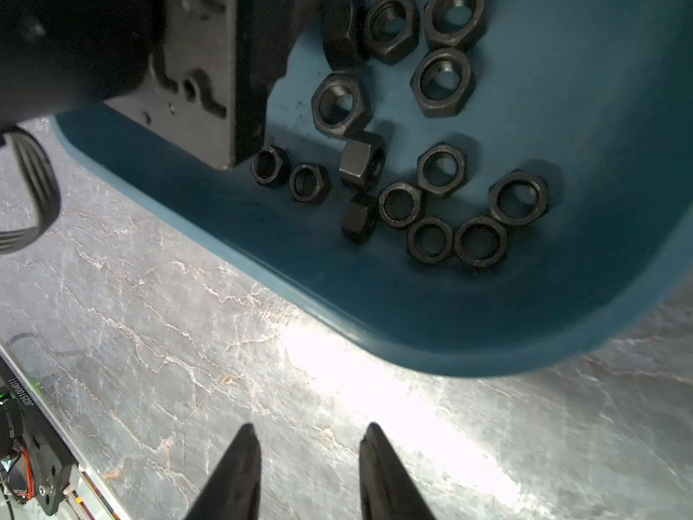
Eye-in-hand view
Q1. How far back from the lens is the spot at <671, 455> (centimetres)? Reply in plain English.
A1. About 12.3 centimeters from the camera.

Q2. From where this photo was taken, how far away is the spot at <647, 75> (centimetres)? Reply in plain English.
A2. Depth: 11.5 centimeters.

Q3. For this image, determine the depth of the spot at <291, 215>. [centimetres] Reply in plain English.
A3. Its depth is about 15.5 centimeters.

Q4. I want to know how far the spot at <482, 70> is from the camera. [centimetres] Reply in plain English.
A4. Looks like 13.1 centimeters.

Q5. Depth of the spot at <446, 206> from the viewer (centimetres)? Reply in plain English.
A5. I'd say 13.8 centimeters.

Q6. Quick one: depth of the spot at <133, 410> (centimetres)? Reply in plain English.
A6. 22.6 centimeters from the camera.

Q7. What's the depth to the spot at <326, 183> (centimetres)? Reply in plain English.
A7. Roughly 15.2 centimeters from the viewpoint.

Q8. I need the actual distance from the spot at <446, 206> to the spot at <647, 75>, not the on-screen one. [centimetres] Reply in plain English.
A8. Close to 6.7 centimeters.

